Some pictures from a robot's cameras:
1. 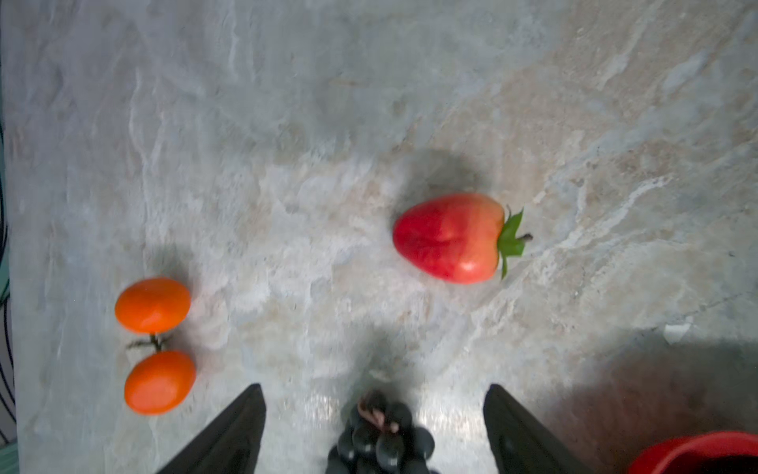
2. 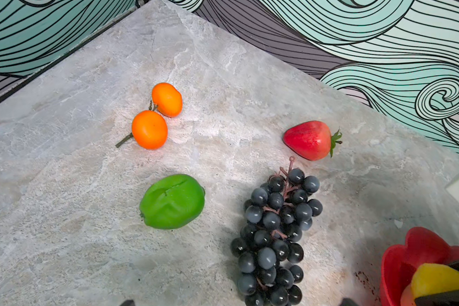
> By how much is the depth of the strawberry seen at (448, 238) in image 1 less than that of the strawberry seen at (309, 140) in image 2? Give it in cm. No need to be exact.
19 centimetres
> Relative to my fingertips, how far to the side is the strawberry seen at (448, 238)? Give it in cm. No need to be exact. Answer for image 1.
right: 5 centimetres
